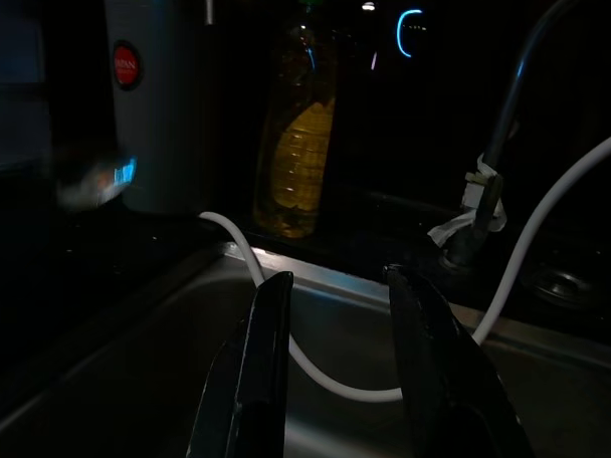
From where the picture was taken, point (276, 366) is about 0.073 metres away.
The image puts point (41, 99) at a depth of 0.509 metres.
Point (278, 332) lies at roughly 0.081 metres from the camera.
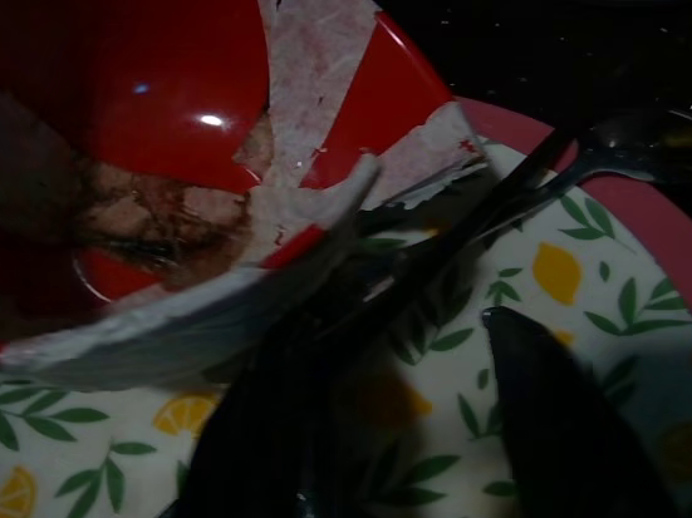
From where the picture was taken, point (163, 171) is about 0.172 metres away.
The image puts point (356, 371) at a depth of 0.126 metres.
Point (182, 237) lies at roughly 0.157 metres from the camera.
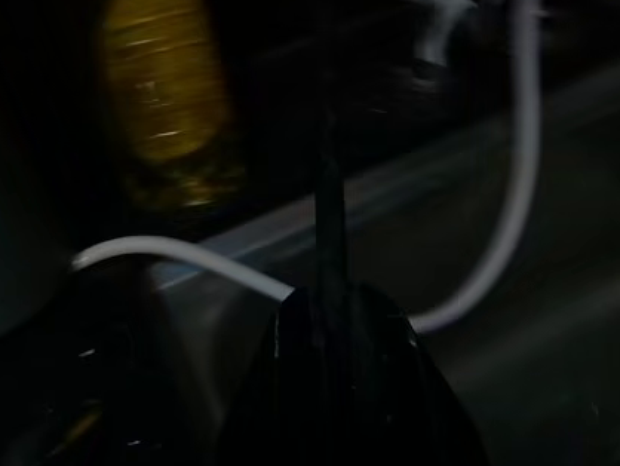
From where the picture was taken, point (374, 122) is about 0.438 metres away.
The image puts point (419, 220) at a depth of 0.426 metres.
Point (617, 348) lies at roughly 0.501 metres from the camera.
